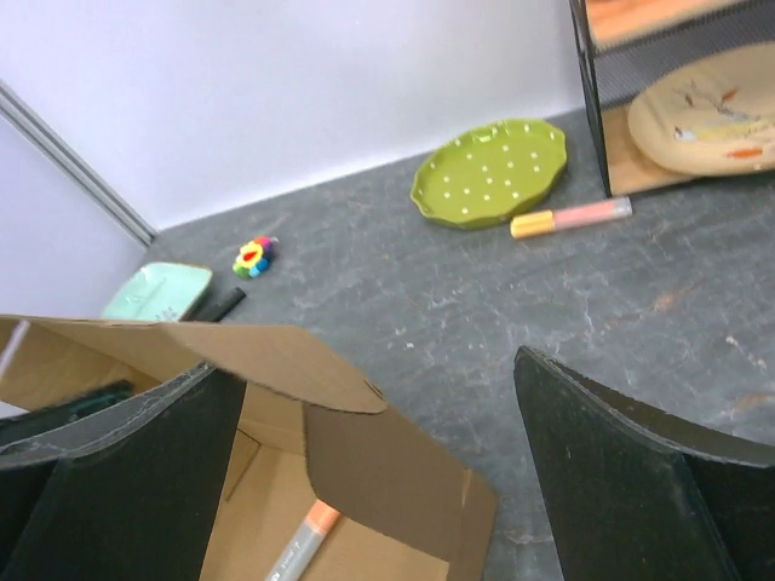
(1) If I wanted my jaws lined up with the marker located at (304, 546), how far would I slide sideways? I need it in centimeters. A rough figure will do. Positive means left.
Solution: 6
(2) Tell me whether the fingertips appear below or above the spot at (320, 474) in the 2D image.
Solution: above
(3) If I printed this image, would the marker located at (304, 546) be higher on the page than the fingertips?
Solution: no
